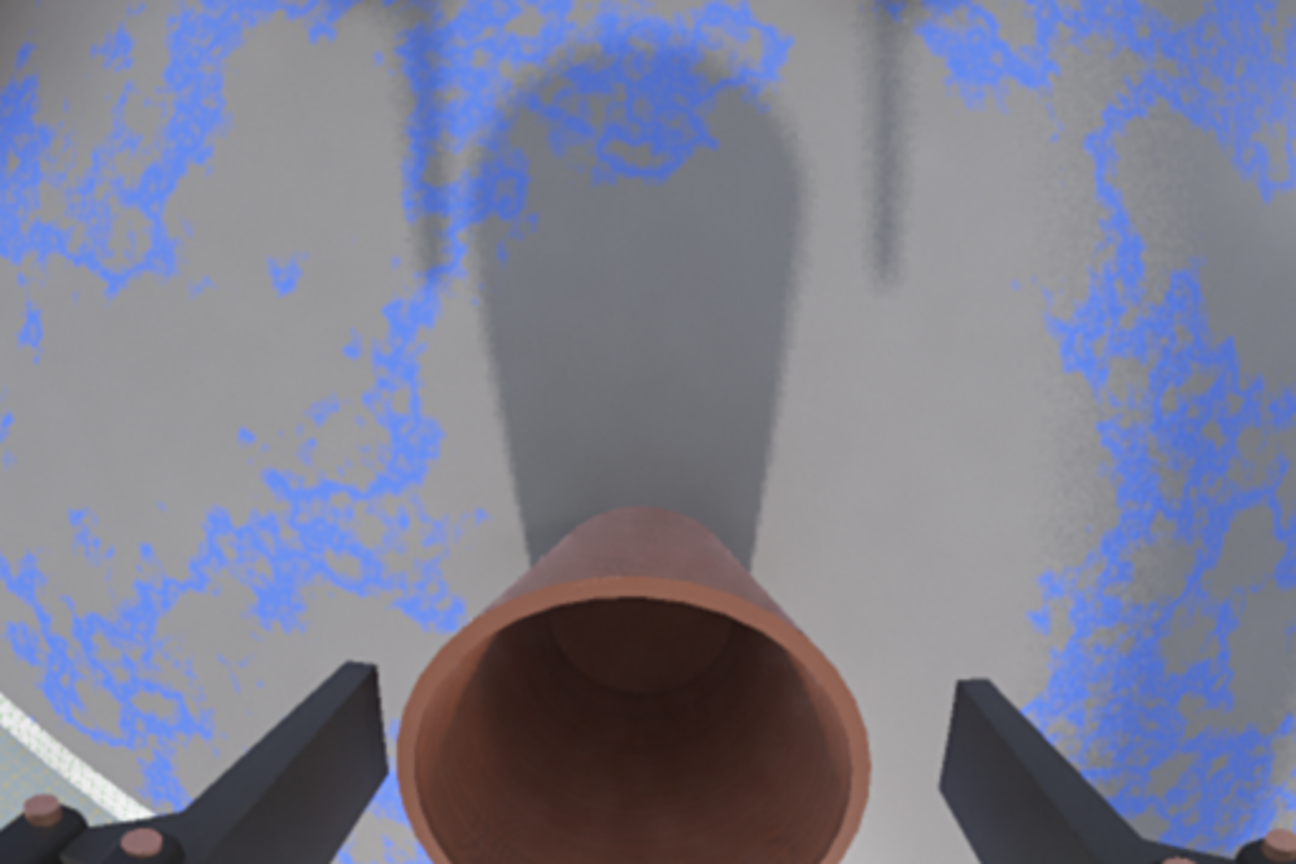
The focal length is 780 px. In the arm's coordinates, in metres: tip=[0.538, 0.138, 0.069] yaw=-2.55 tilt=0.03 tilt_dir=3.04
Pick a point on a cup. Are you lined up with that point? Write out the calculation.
Cup: pixel (635, 749)
Going straight down, the gripper lands at: (661, 594)
Error right in the picture ≈ -0.006 m
Error up in the picture ≈ -0.030 m
Picture right, in the arm's axes = (cos(yaw), sin(yaw)) = (cos(-2.55), sin(-2.55)) = (-0.830, -0.558)
Picture up, in the arm's axes = (-sin(yaw), cos(yaw)) = (0.558, -0.830)
Move = error right × picture right + error up × picture up = -0.006 × (-0.830, -0.558) + (-0.030) × (0.558, -0.830) = (-0.012, 0.028) m
Target = tip + move = (0.538, 0.138) + (-0.012, 0.028) = (0.526, 0.166) m
Length of the move = √((-0.012)² + 0.028²) = 0.030 m
Lined up (within 0.02 m)? 0.030 ≥ 0.02, so no
